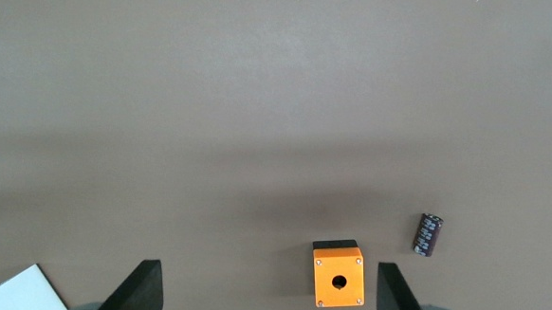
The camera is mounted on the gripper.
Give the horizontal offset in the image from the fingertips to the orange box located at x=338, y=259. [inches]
right by 2.9
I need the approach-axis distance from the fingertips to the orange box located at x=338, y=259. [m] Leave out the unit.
0.361
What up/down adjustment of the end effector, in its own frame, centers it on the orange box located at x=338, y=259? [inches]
down by 6.4
